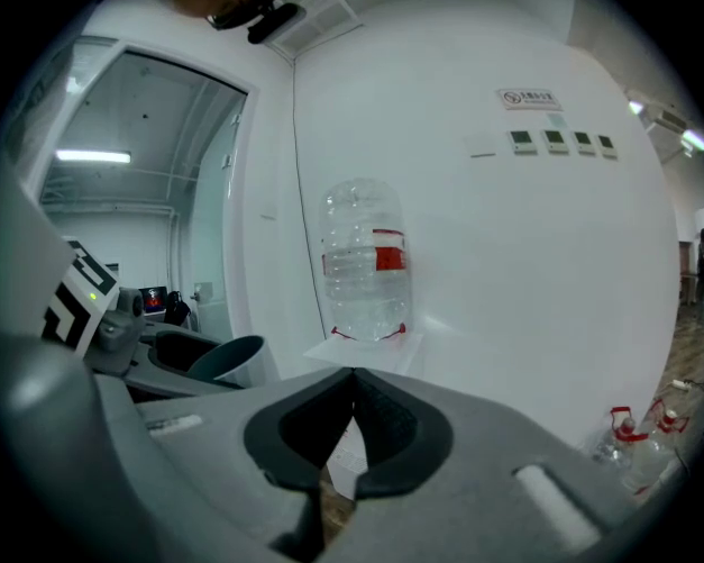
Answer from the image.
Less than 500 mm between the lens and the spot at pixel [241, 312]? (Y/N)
N
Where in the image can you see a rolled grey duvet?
I can't find the rolled grey duvet in this picture.
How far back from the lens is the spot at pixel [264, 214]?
about 897 mm
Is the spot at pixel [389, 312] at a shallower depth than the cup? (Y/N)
N
